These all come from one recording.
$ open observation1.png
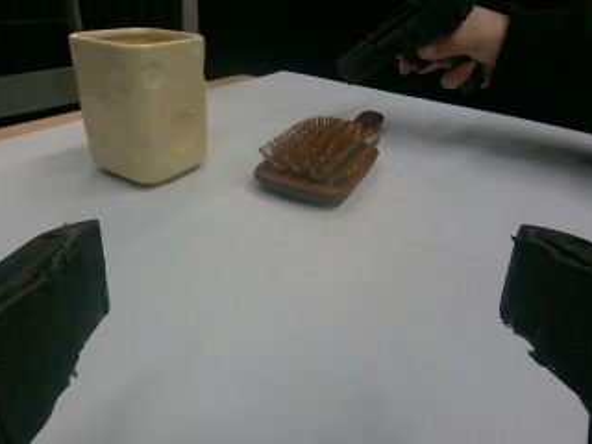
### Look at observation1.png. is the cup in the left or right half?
left

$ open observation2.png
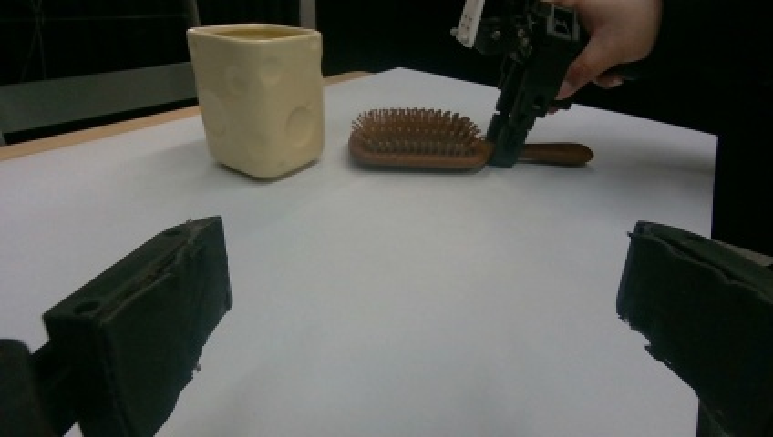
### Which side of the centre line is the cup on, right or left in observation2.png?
left

